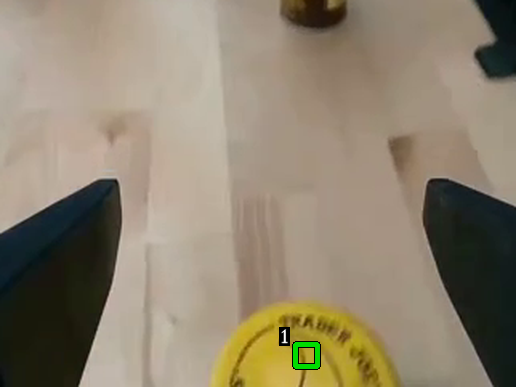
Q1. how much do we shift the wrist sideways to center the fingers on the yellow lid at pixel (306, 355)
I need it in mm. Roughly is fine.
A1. 12 millimetres right, roughly.

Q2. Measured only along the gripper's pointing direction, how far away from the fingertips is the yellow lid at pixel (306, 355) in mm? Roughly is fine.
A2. About 8 millimetres.

